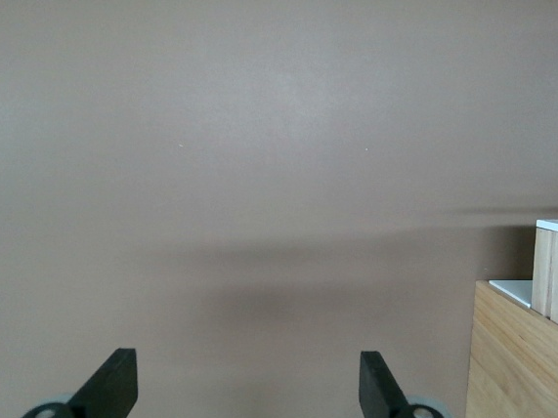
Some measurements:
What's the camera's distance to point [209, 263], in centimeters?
Depth: 59.4 centimeters.
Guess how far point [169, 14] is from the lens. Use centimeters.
Estimated at 54.6 centimeters.
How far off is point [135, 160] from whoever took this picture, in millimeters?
Depth: 575 millimeters.
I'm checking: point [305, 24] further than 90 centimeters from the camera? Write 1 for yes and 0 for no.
0
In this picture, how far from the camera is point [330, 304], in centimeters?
Somewhere near 60.0 centimeters.
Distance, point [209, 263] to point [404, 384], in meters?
Around 0.374 meters.
